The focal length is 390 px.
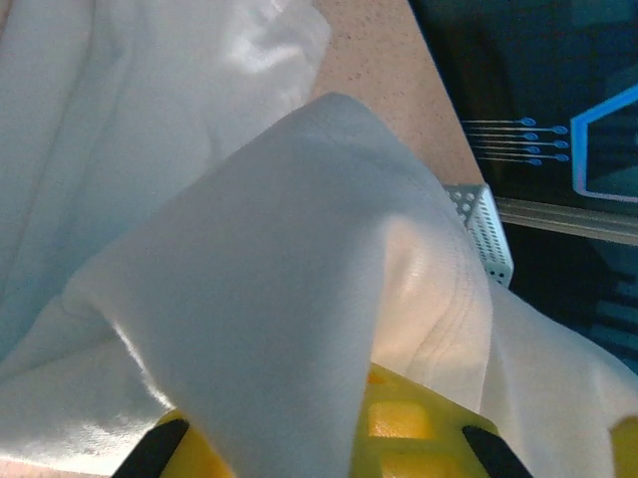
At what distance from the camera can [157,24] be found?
0.22 metres

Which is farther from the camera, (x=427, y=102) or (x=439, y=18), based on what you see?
(x=427, y=102)

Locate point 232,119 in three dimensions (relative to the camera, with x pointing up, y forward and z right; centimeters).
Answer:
(8.3, 27.0, -6.0)

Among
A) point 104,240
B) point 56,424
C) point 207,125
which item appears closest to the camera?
point 56,424

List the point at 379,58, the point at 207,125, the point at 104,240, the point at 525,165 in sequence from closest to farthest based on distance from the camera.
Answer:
the point at 104,240, the point at 207,125, the point at 379,58, the point at 525,165

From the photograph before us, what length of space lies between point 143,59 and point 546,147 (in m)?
0.58

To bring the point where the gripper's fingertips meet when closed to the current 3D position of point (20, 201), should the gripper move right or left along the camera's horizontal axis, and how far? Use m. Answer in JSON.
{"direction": "left", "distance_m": 0.147}

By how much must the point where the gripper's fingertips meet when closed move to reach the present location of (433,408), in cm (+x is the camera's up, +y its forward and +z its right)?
(0.4, -2.6, 1.9)

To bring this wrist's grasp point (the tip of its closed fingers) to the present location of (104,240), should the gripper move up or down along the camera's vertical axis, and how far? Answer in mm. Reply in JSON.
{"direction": "up", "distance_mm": 33}

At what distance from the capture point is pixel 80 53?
0.19 meters

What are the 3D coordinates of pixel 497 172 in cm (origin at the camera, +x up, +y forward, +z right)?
(12.1, 70.8, 32.8)

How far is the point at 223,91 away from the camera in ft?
0.85

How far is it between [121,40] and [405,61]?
0.31 m

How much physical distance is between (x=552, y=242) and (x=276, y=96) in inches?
26.36

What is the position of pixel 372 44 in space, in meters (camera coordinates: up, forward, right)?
(0.188, 0.373, 0.052)

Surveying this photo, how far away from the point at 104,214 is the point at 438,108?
1.416 ft

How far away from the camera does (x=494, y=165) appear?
690mm

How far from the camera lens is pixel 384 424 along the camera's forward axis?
0.234 feet

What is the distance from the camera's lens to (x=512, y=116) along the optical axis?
0.55m

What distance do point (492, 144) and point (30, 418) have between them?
0.67 meters

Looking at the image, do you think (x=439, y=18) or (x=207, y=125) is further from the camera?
(x=439, y=18)

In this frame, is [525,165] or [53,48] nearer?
[53,48]

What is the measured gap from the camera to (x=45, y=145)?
19.0cm

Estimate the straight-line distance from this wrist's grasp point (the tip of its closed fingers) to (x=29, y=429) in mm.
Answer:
116

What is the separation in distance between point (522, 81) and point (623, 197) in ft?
1.02

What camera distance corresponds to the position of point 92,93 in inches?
7.88

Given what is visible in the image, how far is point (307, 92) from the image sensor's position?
32.0 cm
